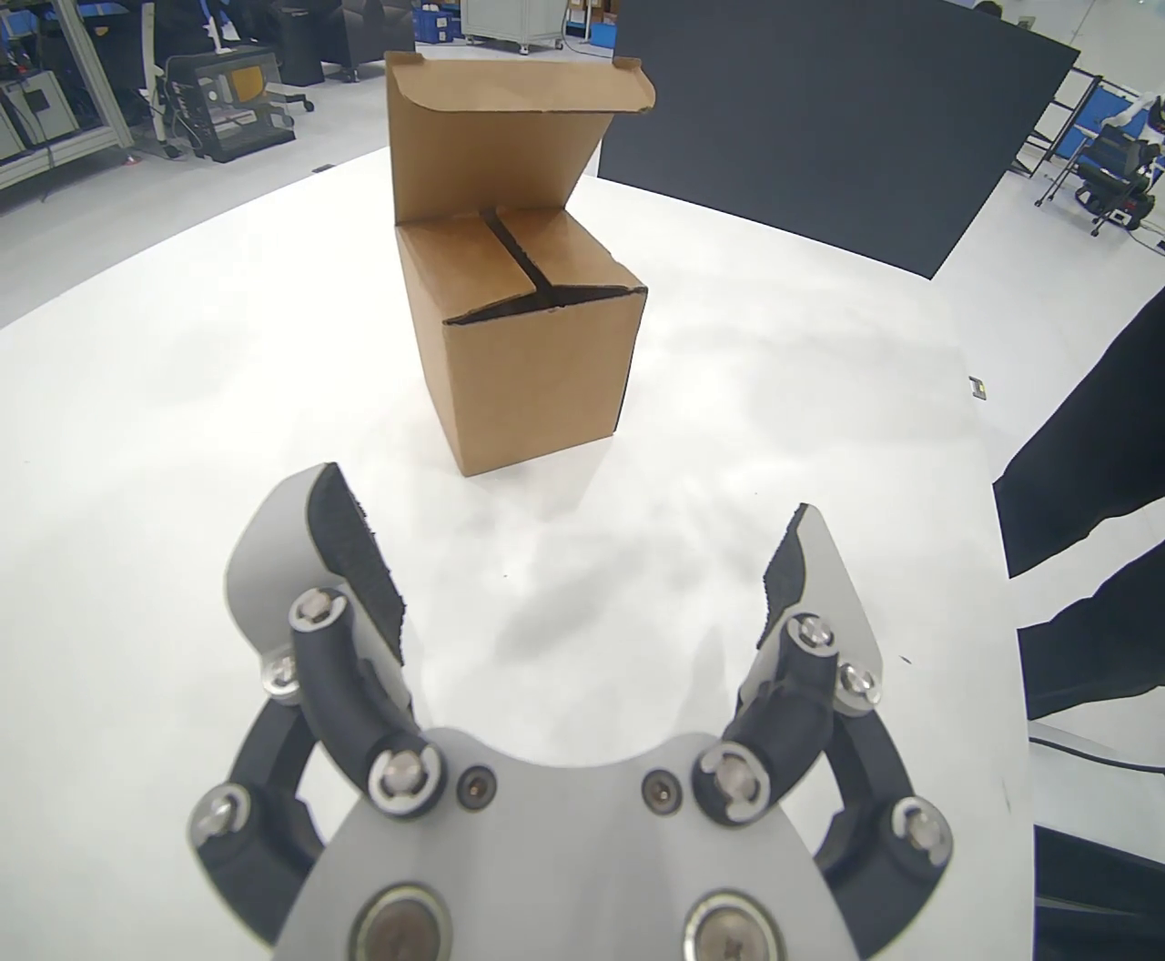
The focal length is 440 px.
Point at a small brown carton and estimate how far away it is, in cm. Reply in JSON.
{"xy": [532, 368], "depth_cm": 17.4}
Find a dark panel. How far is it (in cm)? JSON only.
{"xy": [819, 119], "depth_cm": 73.1}
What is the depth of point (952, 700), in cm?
16.0
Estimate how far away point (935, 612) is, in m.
0.184
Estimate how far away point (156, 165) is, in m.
2.066
